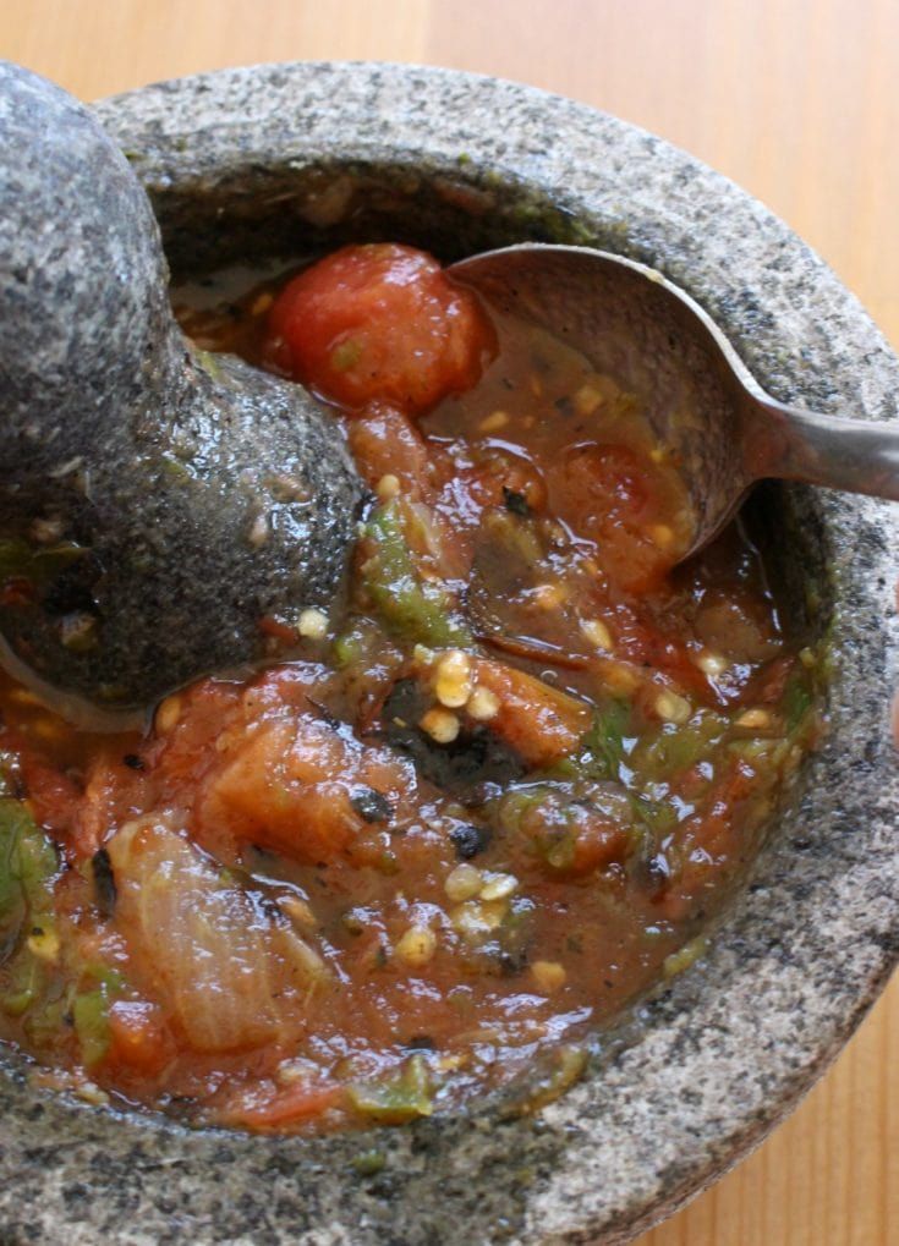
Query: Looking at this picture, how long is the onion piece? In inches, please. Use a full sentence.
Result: The longest visible dimension of the onion piece is 1.1 in.
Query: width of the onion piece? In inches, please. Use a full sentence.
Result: The breadth of the onion piece is about 0.6 in.
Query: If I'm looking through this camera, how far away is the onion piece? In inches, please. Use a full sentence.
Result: From the viewpoint of this photo, the onion piece is 9.3 in away.
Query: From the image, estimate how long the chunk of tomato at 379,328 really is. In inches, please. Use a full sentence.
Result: The length of the chunk of tomato at 379,328 is about 1.1 in.
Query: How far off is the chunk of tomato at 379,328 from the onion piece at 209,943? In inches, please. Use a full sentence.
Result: The onion piece at 209,943 and the chunk of tomato at 379,328 are 3.0 in apart.
